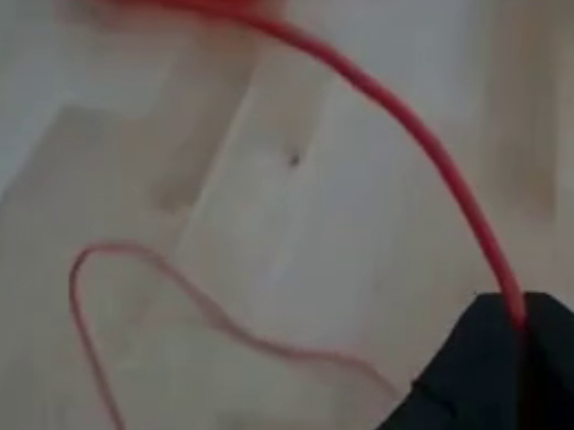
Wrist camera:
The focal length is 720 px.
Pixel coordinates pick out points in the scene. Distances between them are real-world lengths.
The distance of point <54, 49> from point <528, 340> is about 39.6cm.
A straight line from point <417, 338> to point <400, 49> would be 19.2cm long.
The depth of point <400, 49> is 42.3cm.
